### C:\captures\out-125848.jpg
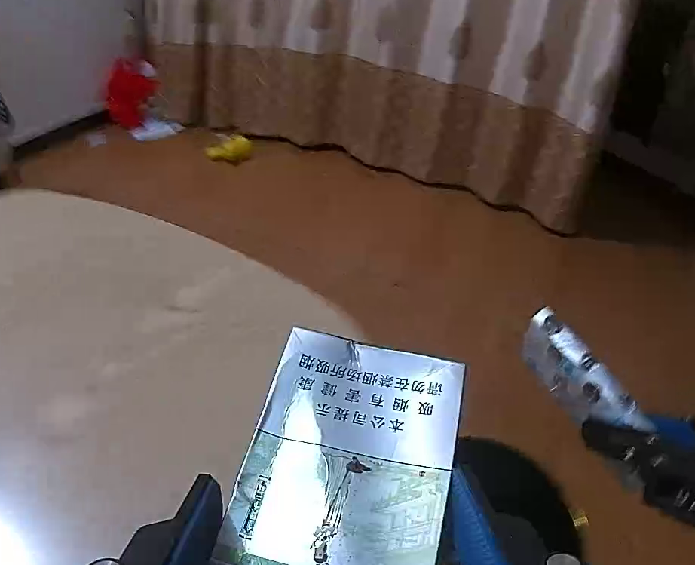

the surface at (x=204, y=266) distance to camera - 35.4 cm
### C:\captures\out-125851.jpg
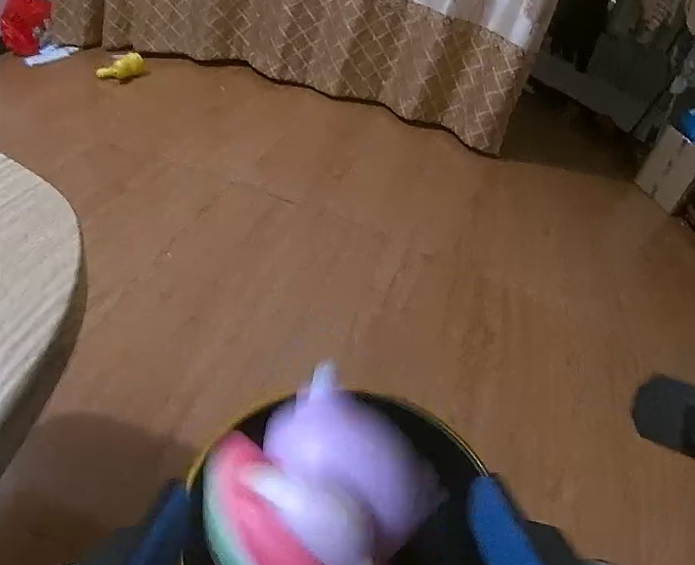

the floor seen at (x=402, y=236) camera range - 101.1 cm
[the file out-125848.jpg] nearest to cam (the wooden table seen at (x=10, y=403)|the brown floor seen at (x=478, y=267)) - the wooden table
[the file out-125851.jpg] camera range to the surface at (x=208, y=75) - 150.3 cm
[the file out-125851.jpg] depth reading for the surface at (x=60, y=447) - 49.0 cm
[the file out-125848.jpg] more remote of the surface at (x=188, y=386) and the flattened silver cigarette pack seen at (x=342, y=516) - the surface at (x=188, y=386)
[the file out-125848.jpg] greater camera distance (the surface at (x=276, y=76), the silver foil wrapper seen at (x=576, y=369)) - the surface at (x=276, y=76)
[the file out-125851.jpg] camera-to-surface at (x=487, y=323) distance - 87.4 cm
